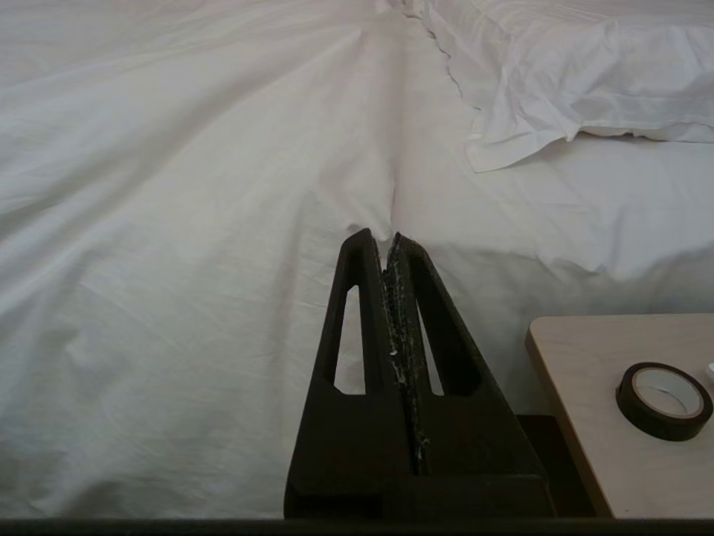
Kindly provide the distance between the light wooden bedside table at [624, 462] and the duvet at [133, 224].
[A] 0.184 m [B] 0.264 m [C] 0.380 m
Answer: C
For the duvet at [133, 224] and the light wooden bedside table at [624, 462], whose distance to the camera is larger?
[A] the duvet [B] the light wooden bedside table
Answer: A
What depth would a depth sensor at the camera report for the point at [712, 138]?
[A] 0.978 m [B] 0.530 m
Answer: B
